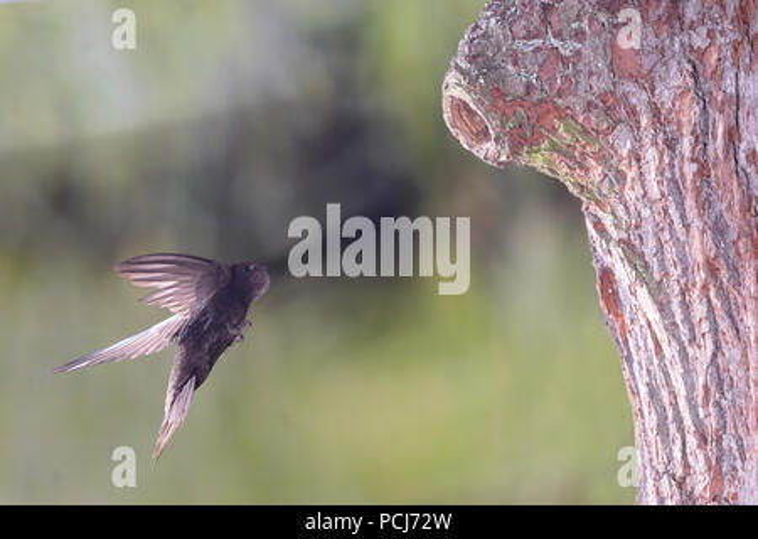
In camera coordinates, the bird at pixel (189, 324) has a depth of 91.9 centimetres.
